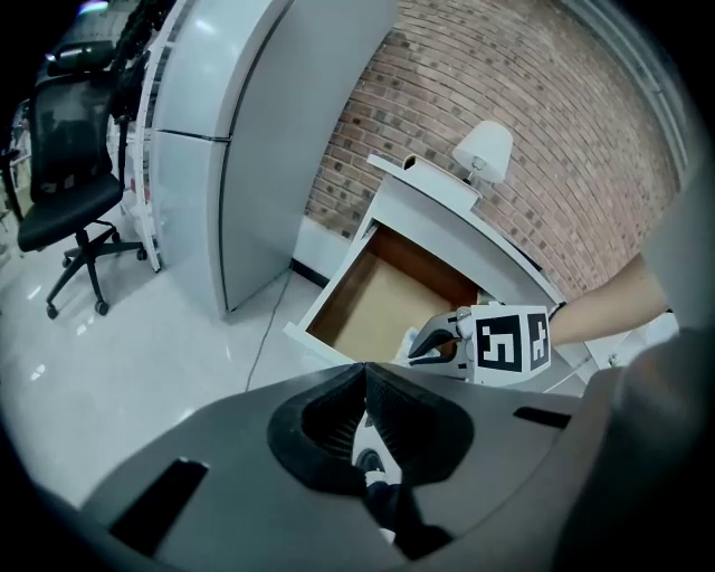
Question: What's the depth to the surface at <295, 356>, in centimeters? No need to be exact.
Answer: 67 cm

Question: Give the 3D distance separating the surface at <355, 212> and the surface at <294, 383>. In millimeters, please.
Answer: 864 mm

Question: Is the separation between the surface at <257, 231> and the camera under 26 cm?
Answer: no

